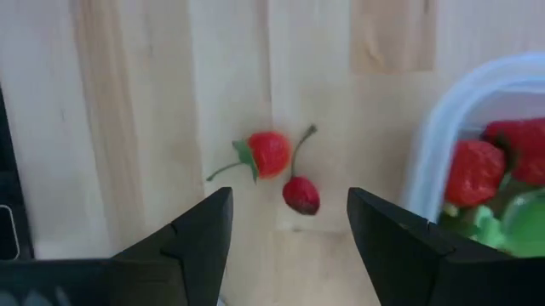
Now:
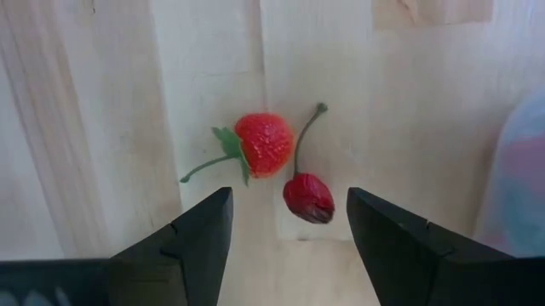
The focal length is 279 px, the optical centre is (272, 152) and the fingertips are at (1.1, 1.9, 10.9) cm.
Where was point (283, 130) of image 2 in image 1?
[284, 144]
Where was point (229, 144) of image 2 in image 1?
[243, 153]
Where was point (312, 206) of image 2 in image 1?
[304, 202]
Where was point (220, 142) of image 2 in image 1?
[236, 151]
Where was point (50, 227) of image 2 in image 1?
[101, 216]
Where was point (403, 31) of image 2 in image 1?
[372, 75]
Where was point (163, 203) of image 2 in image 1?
[191, 198]
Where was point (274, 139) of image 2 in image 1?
[276, 151]
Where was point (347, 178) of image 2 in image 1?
[331, 181]
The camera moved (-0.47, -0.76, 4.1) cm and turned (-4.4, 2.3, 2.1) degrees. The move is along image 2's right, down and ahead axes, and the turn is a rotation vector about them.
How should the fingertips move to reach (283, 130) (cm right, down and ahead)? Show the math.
Match in image 1: (284, 144)
Lens distortion: small
With the camera's turn undone = (284, 144) rotated by (4.4, -2.3, -2.1) degrees = (272, 122)
Disparity in x = 272 - 283 = -11 px
Pixels from centre = 272 - 272 = 0 px
Depth = (focal length * move right - pixels from centre * move ahead) / disparity = (279 * (-0.47) - 0 * 4.1) / (-11) = (-131.13 - 0) / (-11) = -131.13 / (-11) = 11.9 cm
Right of the camera = (x - centre x) * depth / focal length = (283 - 272) * 11.9 / 279 = 0.5 cm
Down from the camera = (y - centre y) * depth / focal length = (130 - 152) * 11.9 / 279 = -0.9 cm
From the fingertips = (right, down, depth) - fingertips = (0.5, -0.9, 11.9) - (1.1, 1.9, 10.9) = (-0.6, -2.8, 1.0) cm
Is that point where the fingertips would close? no
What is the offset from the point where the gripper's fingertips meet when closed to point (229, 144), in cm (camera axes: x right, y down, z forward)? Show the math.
Match in image 1: (243, 153)
Lens distortion: small, but the point shifts too little to triangulate reliably
Depth: about 11.8 cm
Right of the camera = (x - centre x) * depth / focal length = (229 - 272) * 11.8 / 279 = -1.8 cm
Down from the camera = (y - centre y) * depth / focal length = (144 - 152) * 11.8 / 279 = -0.3 cm
From the fingertips = (right, down, depth) - fingertips = (-1.8, -0.3, 11.8) - (1.1, 1.9, 10.9) = (-2.9, -2.2, 0.9) cm
Is that point where the fingertips would close? no
